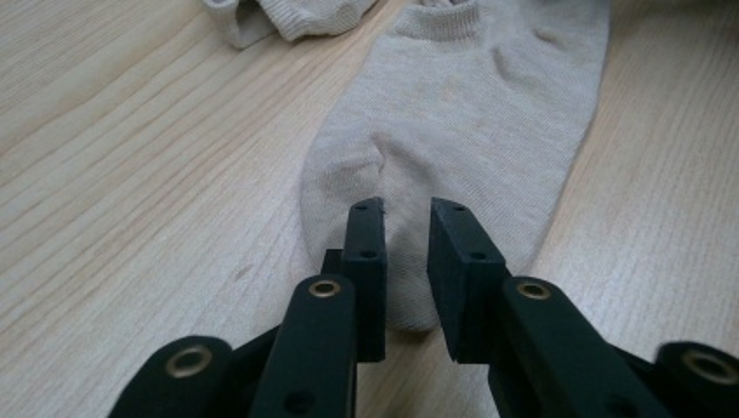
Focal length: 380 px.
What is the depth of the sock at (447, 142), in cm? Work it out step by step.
Real size ≈ 8.2 cm
Endpoints: (341, 100), (559, 187)
Size in pixels = √((559 − 341)² + (187 − 100)²) = 235 px
Distance from the camera = focal length × real size ÷ size in pixels = 380 × 8.2 ÷ 235 = 13.3 cm
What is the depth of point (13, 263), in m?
0.11
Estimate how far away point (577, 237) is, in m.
0.12
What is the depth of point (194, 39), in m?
0.16
